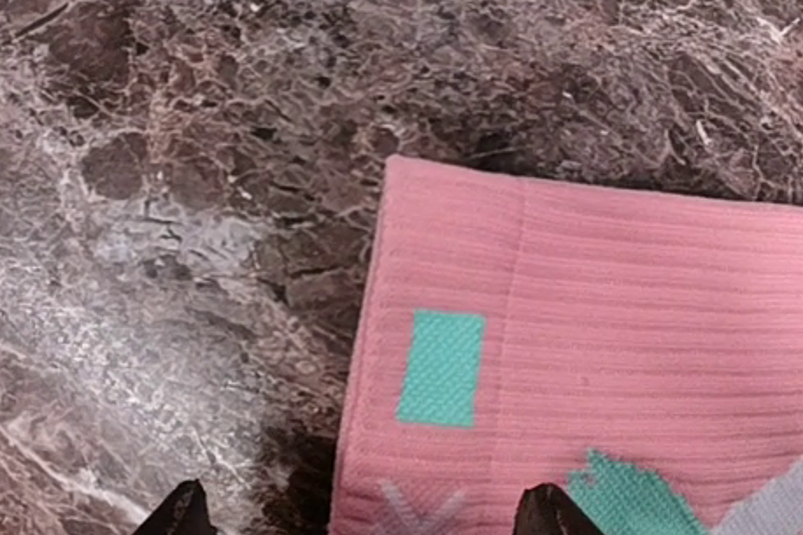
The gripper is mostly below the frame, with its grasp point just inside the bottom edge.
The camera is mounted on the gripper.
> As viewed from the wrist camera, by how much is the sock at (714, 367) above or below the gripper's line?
Roughly 1.2 centimeters up.
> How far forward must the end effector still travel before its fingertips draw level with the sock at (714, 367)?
2.1 centimeters forward.
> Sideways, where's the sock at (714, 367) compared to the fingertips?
Maybe 7.1 centimeters right.
